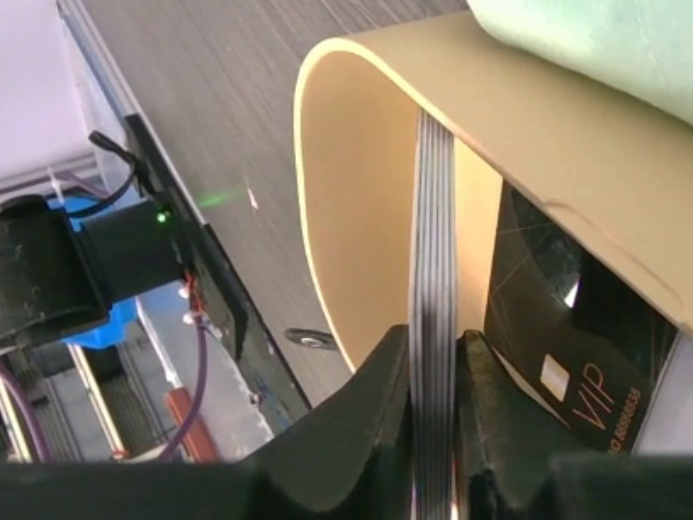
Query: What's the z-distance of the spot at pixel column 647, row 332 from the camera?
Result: 0.136 metres
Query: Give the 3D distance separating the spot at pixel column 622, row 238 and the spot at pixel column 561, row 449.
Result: 0.028 metres
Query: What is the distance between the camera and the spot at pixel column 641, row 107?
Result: 0.112 metres
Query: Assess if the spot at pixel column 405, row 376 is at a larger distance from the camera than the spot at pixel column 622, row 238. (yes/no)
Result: yes
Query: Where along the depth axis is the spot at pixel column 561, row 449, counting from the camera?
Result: 0.082 metres
